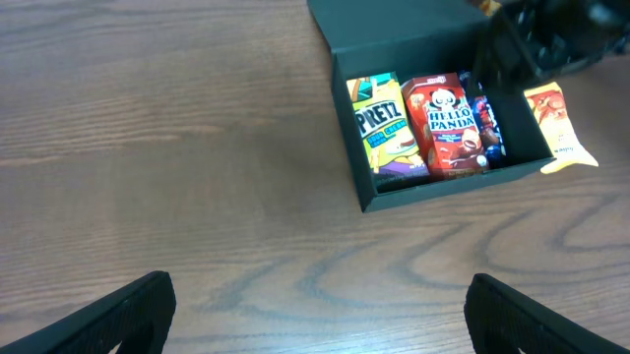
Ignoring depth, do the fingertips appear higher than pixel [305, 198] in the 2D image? no
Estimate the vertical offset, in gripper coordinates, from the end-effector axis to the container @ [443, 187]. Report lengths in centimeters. 7.9 centimetres down
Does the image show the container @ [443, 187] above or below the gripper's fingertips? above
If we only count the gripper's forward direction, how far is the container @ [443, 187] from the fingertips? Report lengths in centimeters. roughly 21.5 centimetres
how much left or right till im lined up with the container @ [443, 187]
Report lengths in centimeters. 12.8 centimetres right
